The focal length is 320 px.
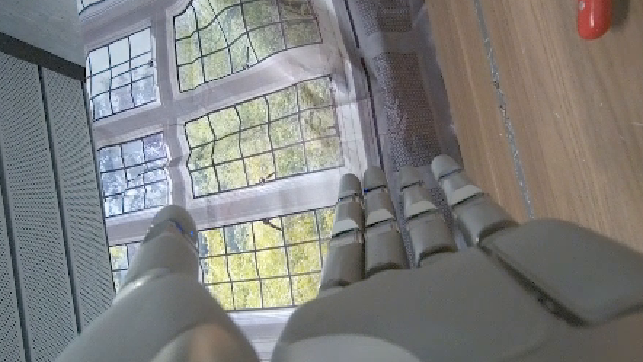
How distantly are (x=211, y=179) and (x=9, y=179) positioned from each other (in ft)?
3.629

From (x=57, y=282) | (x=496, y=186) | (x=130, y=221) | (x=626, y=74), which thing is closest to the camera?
(x=626, y=74)

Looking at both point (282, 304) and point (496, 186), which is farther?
point (282, 304)

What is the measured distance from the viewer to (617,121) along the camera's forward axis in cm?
18.5

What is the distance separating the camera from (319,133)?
23.98 inches

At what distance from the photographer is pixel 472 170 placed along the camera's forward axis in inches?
21.74

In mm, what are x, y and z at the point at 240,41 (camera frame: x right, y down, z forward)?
(-159, -254, 663)

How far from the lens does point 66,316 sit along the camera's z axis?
4.343ft

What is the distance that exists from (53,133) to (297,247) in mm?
1443

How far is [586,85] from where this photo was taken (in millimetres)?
206

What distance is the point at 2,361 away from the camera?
1100mm

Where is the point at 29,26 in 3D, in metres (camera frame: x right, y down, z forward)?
(-1.189, -0.576, 1.393)

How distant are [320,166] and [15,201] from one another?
133.5cm

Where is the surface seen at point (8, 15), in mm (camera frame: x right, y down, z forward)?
(-1203, -583, 1316)

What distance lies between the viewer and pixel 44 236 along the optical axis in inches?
52.33

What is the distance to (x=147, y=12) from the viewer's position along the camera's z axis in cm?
78.8

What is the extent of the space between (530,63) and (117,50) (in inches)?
34.57

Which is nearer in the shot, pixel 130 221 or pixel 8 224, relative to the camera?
pixel 130 221

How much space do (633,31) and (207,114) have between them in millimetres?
676

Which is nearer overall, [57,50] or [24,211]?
[24,211]

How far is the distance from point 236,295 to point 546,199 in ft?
1.872

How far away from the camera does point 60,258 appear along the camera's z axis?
1.360 metres

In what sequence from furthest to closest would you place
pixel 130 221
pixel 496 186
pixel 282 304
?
pixel 130 221 → pixel 282 304 → pixel 496 186
